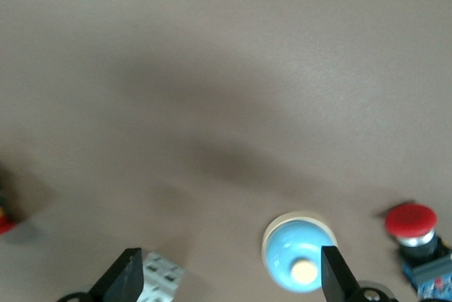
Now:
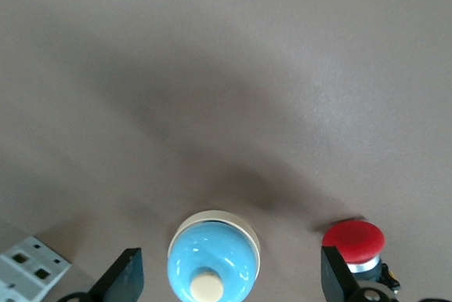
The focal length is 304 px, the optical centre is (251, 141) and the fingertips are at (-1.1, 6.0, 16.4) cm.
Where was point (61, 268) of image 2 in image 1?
[179, 273]
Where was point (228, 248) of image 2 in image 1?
[311, 239]
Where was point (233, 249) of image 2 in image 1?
[315, 239]
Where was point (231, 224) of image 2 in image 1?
[308, 221]
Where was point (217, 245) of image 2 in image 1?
[303, 239]
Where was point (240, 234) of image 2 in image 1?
[317, 227]
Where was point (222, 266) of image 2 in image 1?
[311, 253]
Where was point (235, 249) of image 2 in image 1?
[317, 240]
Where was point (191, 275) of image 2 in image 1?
[290, 264]
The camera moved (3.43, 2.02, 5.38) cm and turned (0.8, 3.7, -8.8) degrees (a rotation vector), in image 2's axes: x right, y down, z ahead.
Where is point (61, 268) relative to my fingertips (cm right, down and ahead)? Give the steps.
In image 1: (179, 273)
Lens distortion: small
Without the rotation = (179, 273) rotated by (-0.8, -3.7, 8.8) degrees = (137, 266)
Parallax in x = 137 - 61 = 76 px
Pixels from centre = 137 - 251 = -114 px
Depth = (focal length * move right - pixels from centre * move ahead) / parallax = (304 * 3.43 - (-114) * 5.38) / 76 = (1042.72 - (-613.32)) / 76 = 1656.04 / 76 = 21.8 cm
Right of the camera ~ -13.9 cm
Down from the camera ~ 9.2 cm
From the fingertips = (right, down, depth) - fingertips = (-13.9, 9.2, 21.8) - (-1.1, 6.0, 16.4) = (-12.8, 3.2, 5.4) cm
Is that point where the fingertips would close? no
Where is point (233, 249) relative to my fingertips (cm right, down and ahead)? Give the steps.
In image 1: (315, 239)
Lens distortion: small
Without the rotation = (315, 239) rotated by (-0.8, -3.7, 8.8) degrees = (279, 250)
Parallax in x = 279 - 233 = 46 px
Pixels from centre = 279 - 251 = 28 px
Depth = (focal length * move right - pixels from centre * move ahead) / parallax = (304 * 3.43 - 28 * 5.38) / 46 = (1042.72 - 150.64) / 46 = 892.08 / 46 = 19.4 cm
Right of the camera = (x - centre x) * depth / focal length = (233 - 251) * 19.4 / 304 = -1.1 cm
Down from the camera = (y - centre y) * depth / focal length = (249 - 141) * 19.4 / 304 = 6.9 cm
From the fingertips = (right, down, depth) - fingertips = (-1.1, 6.9, 19.4) - (-1.1, 6.0, 16.4) = (0.0, 0.9, 3.0) cm
Is that point where the fingertips would close? no
